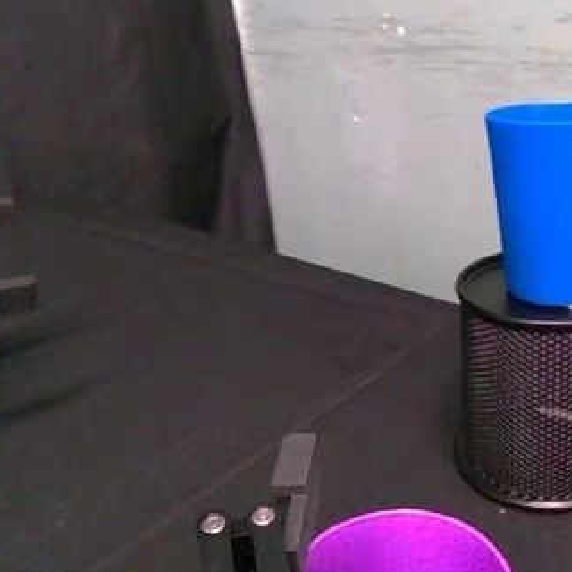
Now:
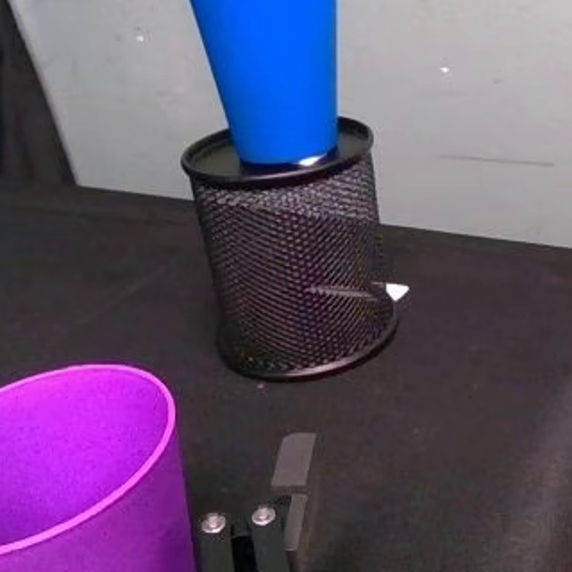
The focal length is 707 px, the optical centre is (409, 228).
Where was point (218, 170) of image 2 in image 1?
[490, 304]
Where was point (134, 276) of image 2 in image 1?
[367, 367]
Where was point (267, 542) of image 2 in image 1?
on the gripper
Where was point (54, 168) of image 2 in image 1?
[258, 225]
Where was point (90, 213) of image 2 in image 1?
[318, 292]
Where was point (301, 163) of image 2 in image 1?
[570, 308]
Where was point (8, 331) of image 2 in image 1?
[260, 408]
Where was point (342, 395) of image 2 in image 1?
out of view
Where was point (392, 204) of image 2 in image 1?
out of view
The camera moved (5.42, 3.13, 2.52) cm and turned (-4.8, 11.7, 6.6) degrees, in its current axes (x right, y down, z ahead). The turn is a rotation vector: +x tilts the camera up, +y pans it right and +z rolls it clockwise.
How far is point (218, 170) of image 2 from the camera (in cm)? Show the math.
Same point in image 1: (490, 304)
Lens distortion: small
With the camera's turn undone = (490, 304) rotated by (4.8, -11.7, -6.6) degrees = (350, 243)
Parallax in x = 350 - 218 = 132 px
Pixels from centre = 350 - 409 = -59 px
Depth = (focal length · move right - pixels from centre · move ahead) / parallax = (707 · 5.42 - (-59) · 2.52) / 132 = (3831.94 - (-148.68)) / 132 = 3980.62 / 132 = 30.2 cm
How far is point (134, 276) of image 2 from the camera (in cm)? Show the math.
Same point in image 1: (367, 367)
Lens distortion: small
With the camera's turn undone = (367, 367) rotated by (4.8, -11.7, -6.6) degrees = (233, 322)
Parallax in x = 233 - 134 = 99 px
Pixels from centre = 233 - 409 = -176 px
Depth = (focal length · move right - pixels from centre · move ahead) / parallax = (707 · 5.42 - (-176) · 2.52) / 99 = (3831.94 - (-443.52)) / 99 = 4275.46 / 99 = 43.2 cm
